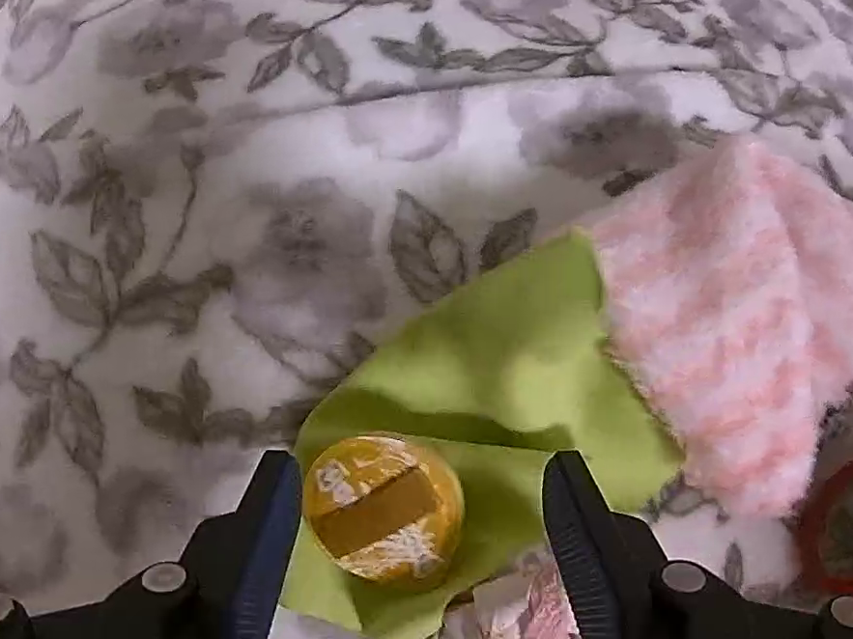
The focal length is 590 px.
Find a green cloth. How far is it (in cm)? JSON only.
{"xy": [503, 375], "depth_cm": 17.2}
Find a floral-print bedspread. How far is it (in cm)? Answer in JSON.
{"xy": [218, 84], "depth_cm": 23.9}
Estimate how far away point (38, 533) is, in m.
0.181
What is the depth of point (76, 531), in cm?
18.2
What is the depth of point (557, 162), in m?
0.230
